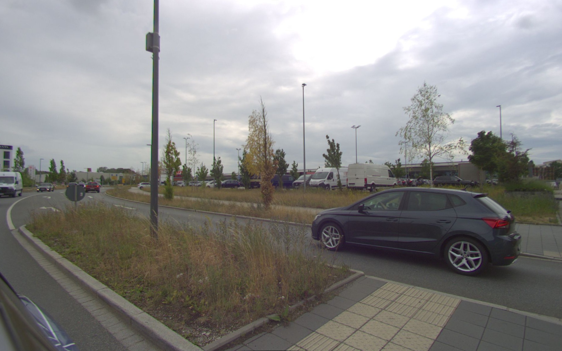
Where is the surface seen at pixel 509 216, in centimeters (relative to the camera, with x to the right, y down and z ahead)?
(352, 62, 441)

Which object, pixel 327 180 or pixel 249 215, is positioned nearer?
pixel 249 215

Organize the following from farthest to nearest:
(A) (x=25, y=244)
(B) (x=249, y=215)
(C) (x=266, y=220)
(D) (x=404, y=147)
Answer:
(D) (x=404, y=147), (B) (x=249, y=215), (C) (x=266, y=220), (A) (x=25, y=244)

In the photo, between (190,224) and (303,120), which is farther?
(303,120)

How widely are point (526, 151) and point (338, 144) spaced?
41.0 feet

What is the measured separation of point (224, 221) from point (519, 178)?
19372 millimetres

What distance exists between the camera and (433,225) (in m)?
5.08

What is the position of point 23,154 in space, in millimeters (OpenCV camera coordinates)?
(-42171, -3295, 48585)

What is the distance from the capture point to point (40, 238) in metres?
6.95

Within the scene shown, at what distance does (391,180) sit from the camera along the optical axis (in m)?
27.8

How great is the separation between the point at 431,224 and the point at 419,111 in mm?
12947

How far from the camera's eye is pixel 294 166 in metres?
66.5

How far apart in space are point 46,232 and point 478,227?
9.68m

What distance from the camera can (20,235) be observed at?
7.96m

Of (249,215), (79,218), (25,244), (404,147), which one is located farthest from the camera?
(404,147)

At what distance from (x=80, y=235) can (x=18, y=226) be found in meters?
4.86

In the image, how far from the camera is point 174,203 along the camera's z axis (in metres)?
19.9

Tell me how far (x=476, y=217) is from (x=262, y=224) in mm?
7786

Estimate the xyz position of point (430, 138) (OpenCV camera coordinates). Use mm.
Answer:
(8256, -1869, 15645)

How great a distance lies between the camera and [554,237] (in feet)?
13.5

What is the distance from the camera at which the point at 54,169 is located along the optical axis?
67.1 metres

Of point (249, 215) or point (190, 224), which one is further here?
point (249, 215)

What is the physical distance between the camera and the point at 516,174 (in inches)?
759
